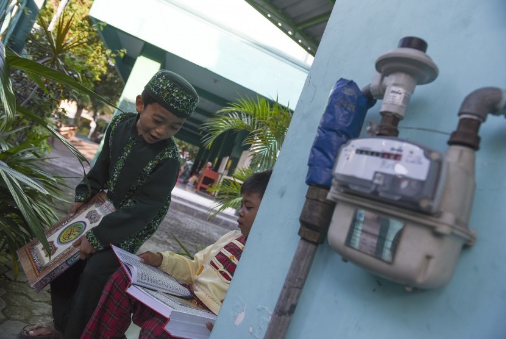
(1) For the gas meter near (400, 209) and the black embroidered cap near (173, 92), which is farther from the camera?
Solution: The black embroidered cap is further away.
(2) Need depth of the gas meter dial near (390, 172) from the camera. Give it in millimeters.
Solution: 761 mm.
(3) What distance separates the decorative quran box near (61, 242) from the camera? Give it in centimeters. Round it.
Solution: The decorative quran box near (61, 242) sits about 149 cm away.
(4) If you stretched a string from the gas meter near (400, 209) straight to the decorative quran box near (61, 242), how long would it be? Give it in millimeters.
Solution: It comes to 1055 mm.
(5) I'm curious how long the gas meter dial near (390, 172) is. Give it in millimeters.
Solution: around 155 mm
